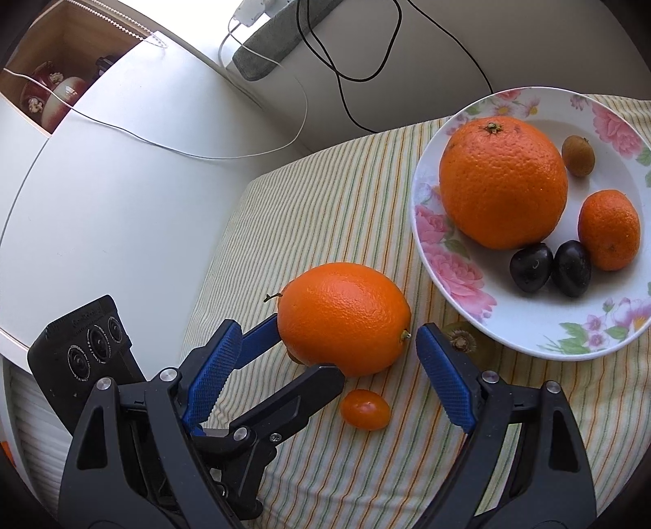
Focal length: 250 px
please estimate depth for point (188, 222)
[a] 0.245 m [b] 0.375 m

[b] 0.375 m

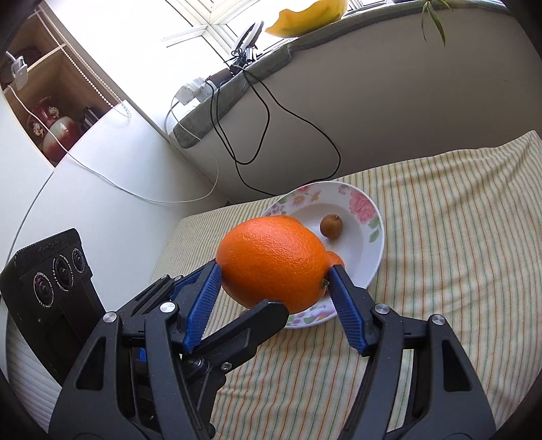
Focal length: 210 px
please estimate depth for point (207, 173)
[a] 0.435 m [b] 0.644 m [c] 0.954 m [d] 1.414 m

[b] 0.644 m

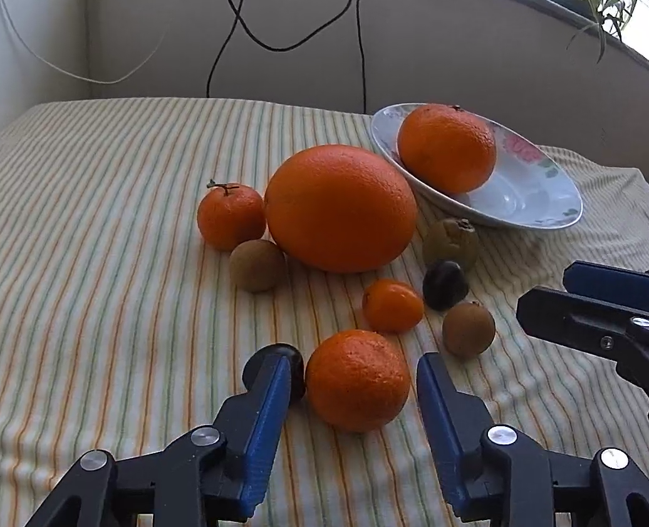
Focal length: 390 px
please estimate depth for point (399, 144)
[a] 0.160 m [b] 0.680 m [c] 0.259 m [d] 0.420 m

[c] 0.259 m

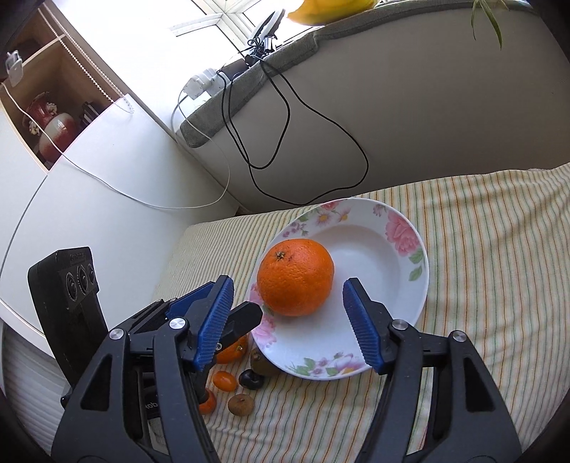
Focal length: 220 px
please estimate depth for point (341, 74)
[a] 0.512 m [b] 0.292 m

[b] 0.292 m

